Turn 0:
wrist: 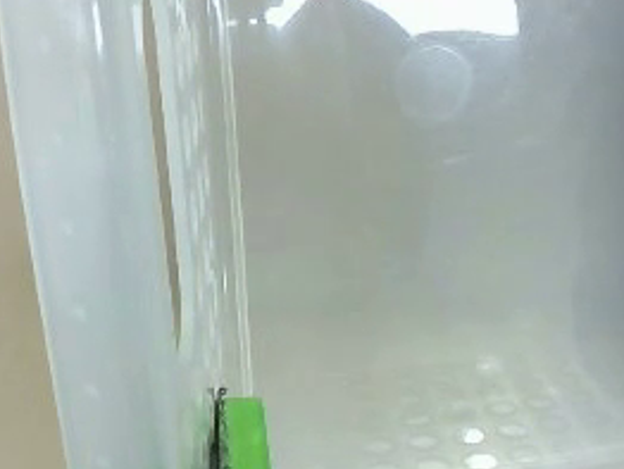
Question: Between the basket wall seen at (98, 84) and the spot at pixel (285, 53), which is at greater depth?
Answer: The spot at pixel (285, 53)

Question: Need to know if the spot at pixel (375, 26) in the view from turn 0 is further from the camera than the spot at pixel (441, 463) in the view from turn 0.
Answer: Nope

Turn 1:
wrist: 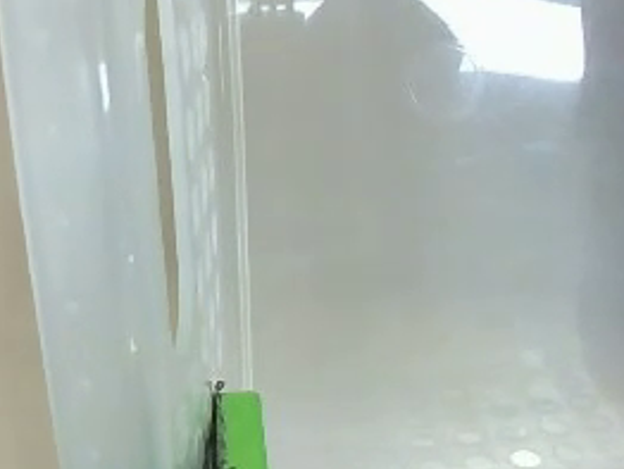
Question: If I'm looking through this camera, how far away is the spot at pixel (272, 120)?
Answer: 19.7cm

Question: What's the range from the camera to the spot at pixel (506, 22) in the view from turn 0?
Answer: 20.1cm

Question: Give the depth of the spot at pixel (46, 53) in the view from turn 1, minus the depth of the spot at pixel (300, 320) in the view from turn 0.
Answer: -13.8cm

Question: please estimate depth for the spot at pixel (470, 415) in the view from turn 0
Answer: 23.6cm

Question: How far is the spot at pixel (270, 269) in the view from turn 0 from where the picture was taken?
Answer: 21.5cm

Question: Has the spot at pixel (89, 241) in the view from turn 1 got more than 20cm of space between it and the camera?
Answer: Nope

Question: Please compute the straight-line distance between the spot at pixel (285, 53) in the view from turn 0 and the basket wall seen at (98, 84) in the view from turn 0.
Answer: 11.6cm

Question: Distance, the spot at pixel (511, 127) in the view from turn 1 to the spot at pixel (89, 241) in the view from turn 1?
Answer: 13.5cm

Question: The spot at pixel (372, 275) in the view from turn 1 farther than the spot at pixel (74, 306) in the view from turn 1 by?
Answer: 12.1cm

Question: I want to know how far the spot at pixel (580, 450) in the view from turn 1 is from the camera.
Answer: 23.4cm

